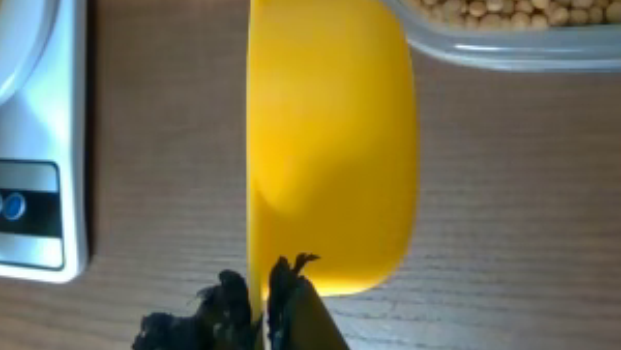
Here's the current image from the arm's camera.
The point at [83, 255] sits 33.3cm from the camera.
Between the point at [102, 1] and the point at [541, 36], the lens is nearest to the point at [541, 36].
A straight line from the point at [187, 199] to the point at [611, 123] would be 18.7cm long.
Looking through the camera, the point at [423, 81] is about 29.3cm away.
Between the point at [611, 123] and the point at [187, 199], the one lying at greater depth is the point at [187, 199].
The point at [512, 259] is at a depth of 29.1cm.
